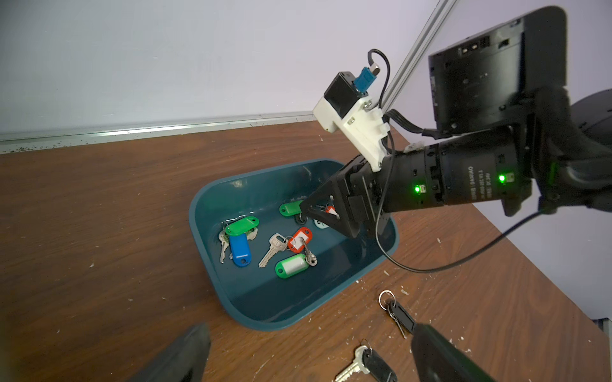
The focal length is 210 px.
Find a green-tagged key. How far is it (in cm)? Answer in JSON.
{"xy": [247, 223], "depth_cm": 29.4}
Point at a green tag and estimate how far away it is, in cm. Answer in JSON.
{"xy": [292, 265], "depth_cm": 28.1}
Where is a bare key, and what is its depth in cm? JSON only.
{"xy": [355, 366], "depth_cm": 24.6}
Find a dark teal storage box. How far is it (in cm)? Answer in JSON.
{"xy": [266, 301], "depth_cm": 25.3}
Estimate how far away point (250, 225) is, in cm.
29.3
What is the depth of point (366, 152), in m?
0.206
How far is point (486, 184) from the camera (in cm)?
16.4
